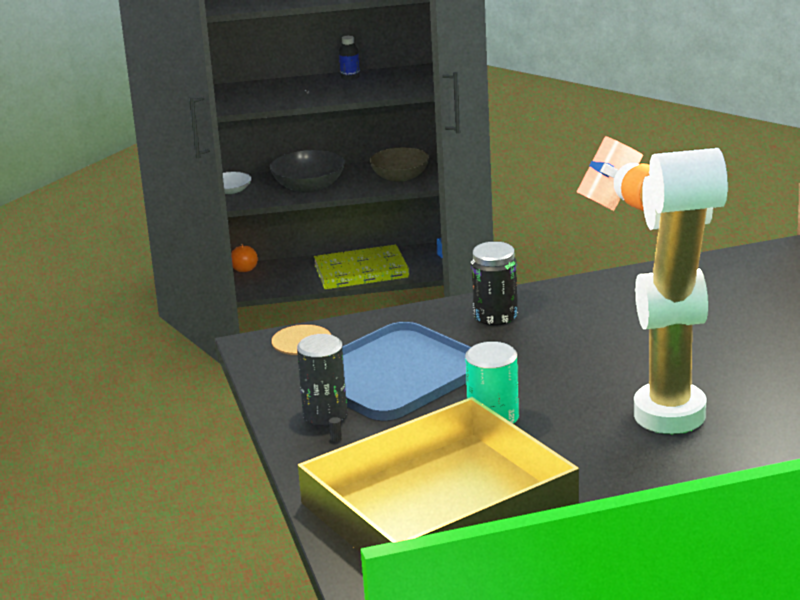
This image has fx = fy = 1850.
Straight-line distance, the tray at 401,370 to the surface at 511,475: 35 centimetres.
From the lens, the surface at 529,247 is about 507 centimetres away.
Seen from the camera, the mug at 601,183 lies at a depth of 291 centimetres.
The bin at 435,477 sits 256 centimetres from the camera.
